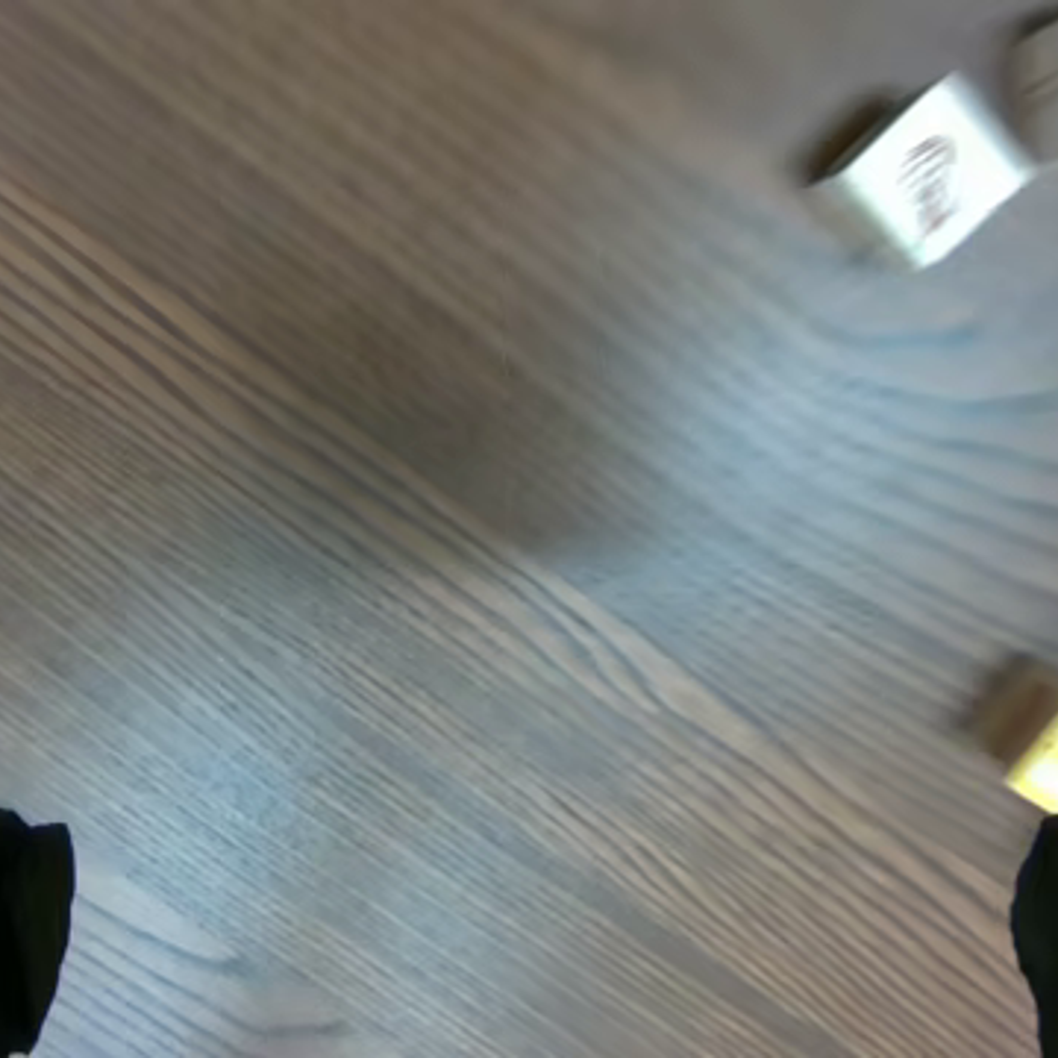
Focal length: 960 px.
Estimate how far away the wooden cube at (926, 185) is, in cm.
22.3
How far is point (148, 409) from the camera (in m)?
0.263
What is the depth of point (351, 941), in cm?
30.1
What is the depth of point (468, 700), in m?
0.280
